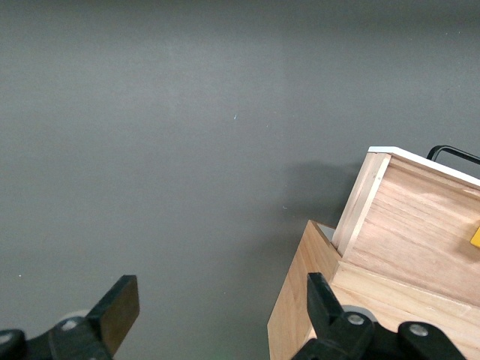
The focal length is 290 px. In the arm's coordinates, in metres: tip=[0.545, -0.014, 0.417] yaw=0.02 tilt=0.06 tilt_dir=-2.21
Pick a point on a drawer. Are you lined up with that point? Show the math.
Drawer: at (420, 226)
Going straight down, the gripper lands at: (245, 184)
Offset right in the image ≈ 0.282 m
Offset up in the image ≈ -0.053 m
Image right, in the arm's axes = (cos(yaw), sin(yaw)) = (cos(0.02), sin(0.02)) = (1.000, 0.020)
Image up, in the arm's axes = (-sin(yaw), cos(yaw)) = (-0.020, 1.000)
Move = offset right × image right + offset up × image up = 0.282 × (1.000, 0.020) + (-0.053) × (-0.020, 1.000) = (0.283, -0.047) m
New position = tip + move = (0.545, -0.014) + (0.283, -0.047) = (0.828, -0.061) m
Length of the move = √(0.283² + (-0.047)²) = 0.287 m
Lined up (within 0.02 m)? 0.287 ≥ 0.02, so no
